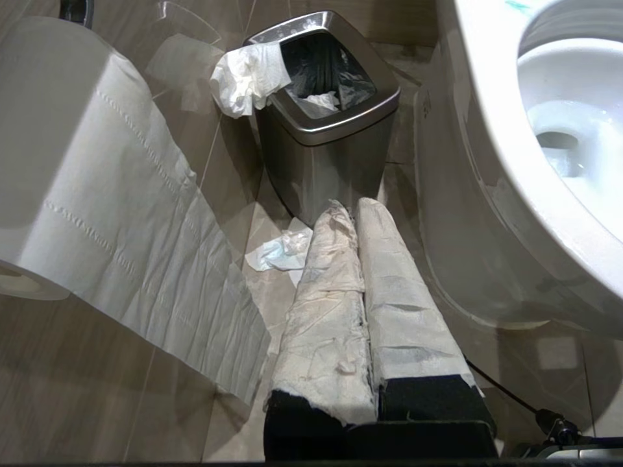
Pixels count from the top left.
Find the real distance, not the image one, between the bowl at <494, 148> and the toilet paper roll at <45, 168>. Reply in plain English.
Approximately 0.366 m.

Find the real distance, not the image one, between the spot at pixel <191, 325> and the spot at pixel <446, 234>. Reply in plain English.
Approximately 0.542 m.

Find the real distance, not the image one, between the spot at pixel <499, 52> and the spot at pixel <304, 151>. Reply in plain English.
Approximately 0.280 m.

